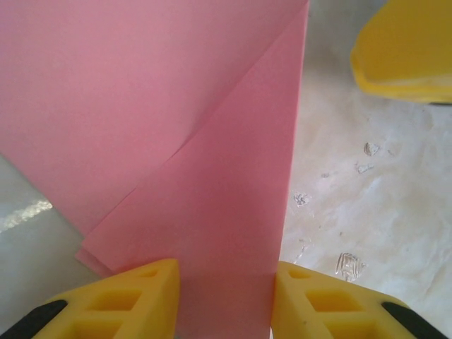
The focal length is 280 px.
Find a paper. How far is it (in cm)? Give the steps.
Location: (212, 177)
Opposite edges: (18, 169), (290, 169)
Apparent size = 290 - 18 = 272 px
Actual size: about 8.7 cm
Depth = focal length * actual size / apparent size = 280 * 8.7 / 272 = 9.0 cm
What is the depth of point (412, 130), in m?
0.146
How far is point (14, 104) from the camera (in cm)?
7.9
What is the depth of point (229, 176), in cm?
9.7
